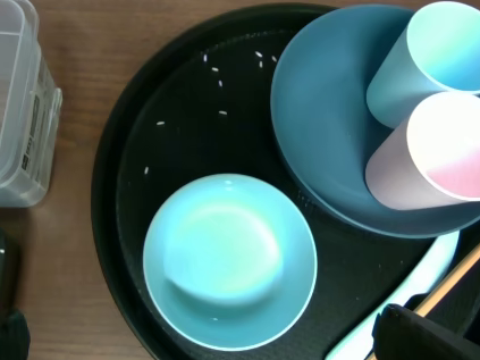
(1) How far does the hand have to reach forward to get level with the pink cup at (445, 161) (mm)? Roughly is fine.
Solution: 175 mm.
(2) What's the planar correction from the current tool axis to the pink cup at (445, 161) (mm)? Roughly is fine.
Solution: Right 174 mm, down 21 mm.
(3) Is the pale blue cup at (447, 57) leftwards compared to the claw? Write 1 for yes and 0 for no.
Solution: 0
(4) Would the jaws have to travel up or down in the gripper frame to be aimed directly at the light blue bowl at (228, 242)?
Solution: Down.
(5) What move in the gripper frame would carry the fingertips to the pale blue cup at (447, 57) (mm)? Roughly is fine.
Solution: Right 196 mm, up 43 mm, forward 241 mm.
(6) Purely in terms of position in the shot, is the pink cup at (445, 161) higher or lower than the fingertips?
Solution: Higher.
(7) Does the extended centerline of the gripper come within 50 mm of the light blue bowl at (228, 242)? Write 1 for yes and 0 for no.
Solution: 0
